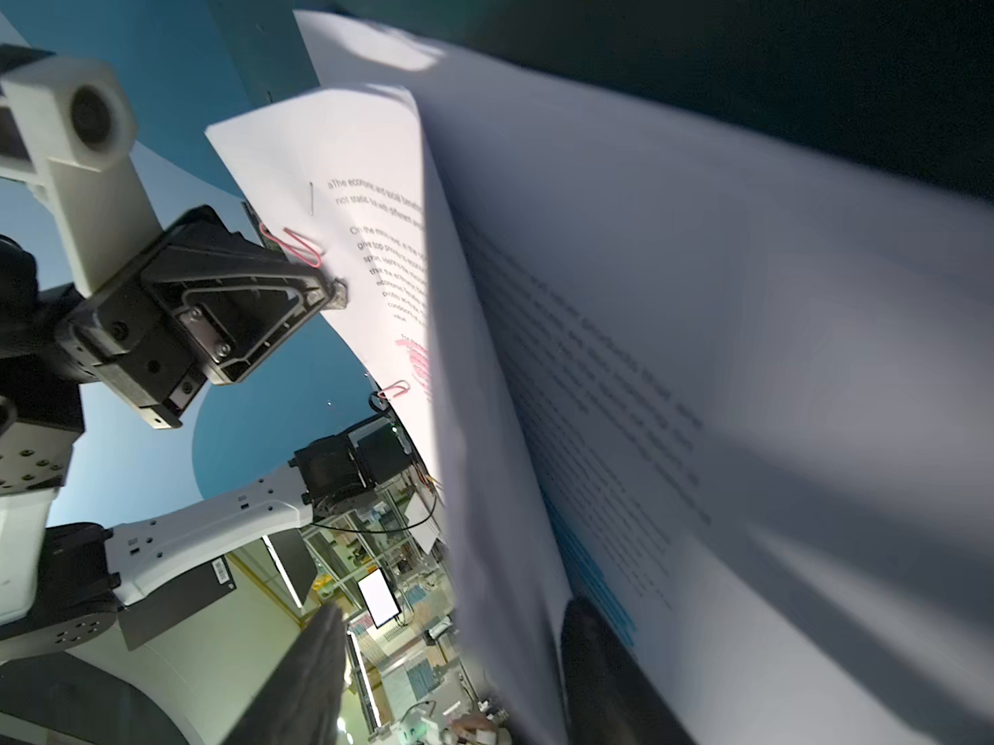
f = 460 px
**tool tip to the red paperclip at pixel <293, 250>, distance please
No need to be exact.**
18 centimetres.

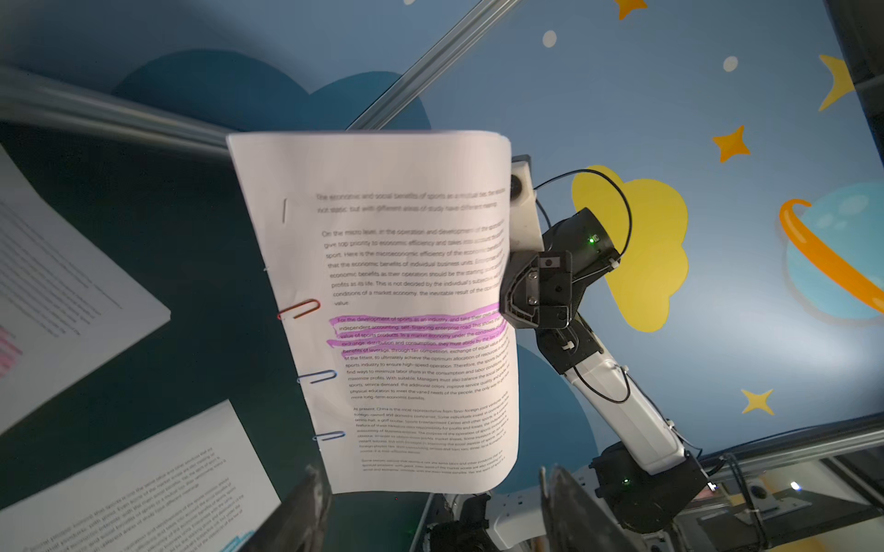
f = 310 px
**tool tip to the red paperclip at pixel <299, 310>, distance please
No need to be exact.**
16 centimetres.

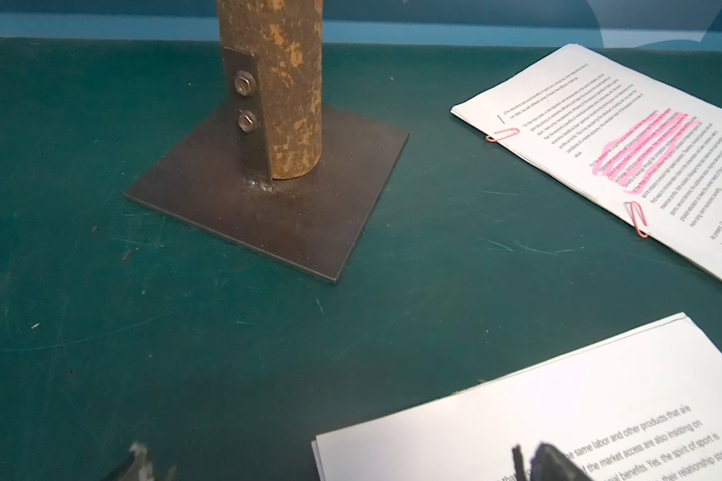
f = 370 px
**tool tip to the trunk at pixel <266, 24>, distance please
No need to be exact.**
16 centimetres.

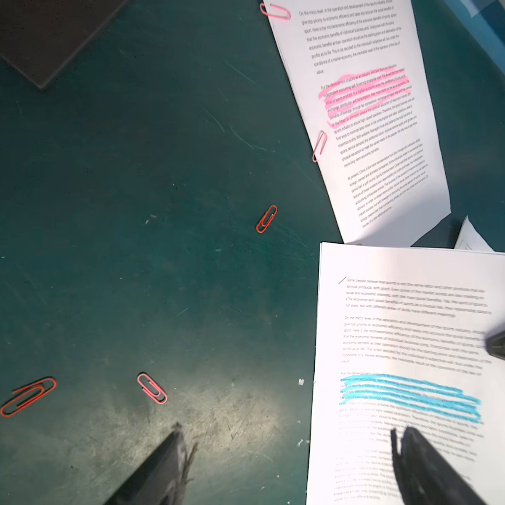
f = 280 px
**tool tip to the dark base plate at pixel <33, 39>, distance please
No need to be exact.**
23 centimetres.

